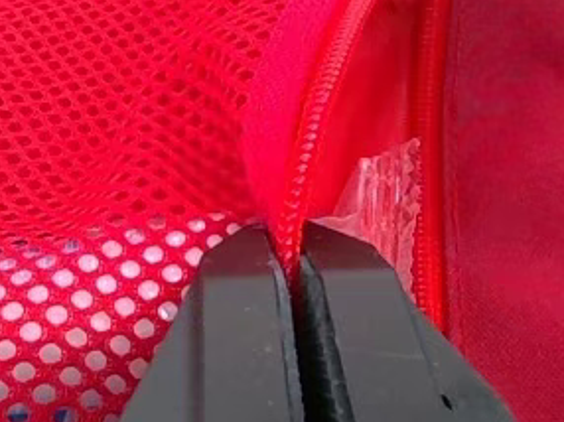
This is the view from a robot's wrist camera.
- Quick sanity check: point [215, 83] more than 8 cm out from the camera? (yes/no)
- yes
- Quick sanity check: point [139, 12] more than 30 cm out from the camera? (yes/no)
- no
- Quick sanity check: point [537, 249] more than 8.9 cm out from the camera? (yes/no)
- yes
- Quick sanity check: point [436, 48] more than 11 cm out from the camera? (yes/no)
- yes
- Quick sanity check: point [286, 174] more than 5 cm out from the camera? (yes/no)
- yes
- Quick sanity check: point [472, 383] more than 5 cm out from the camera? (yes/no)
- yes
